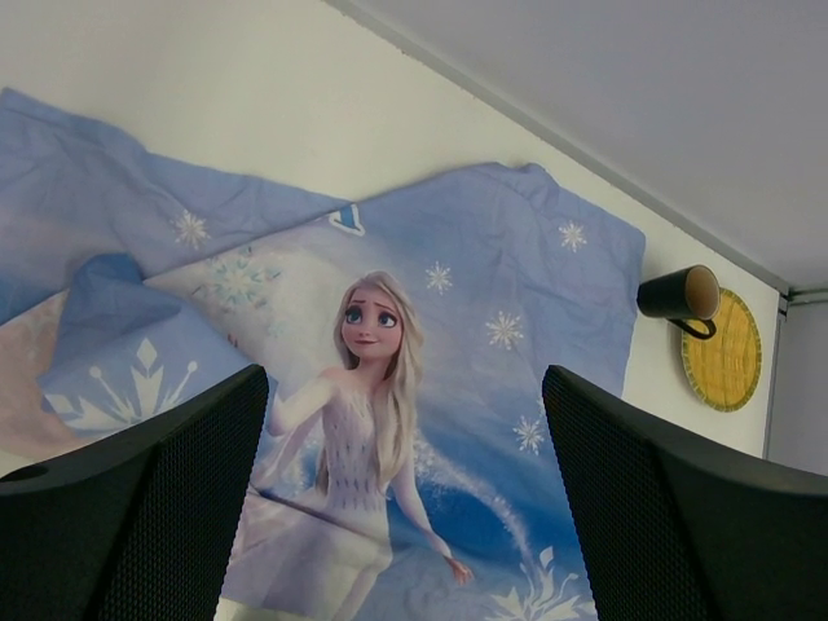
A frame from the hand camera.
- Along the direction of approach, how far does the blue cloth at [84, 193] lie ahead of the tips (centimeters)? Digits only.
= 25
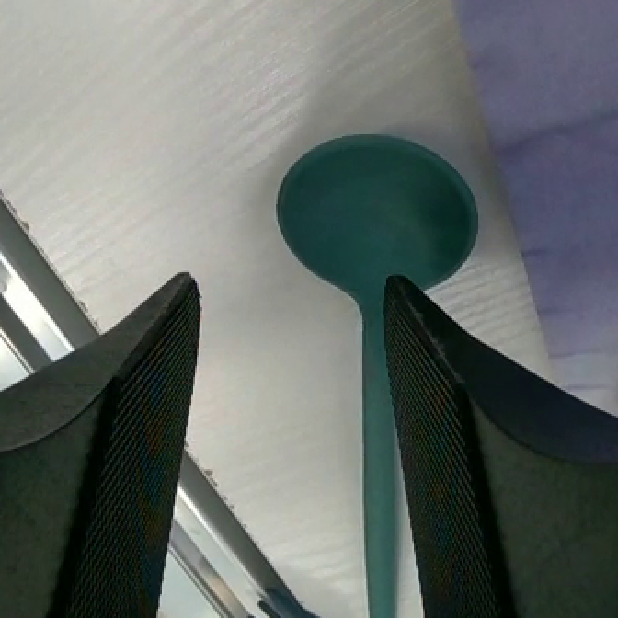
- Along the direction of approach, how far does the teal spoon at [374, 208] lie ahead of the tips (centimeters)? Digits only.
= 2
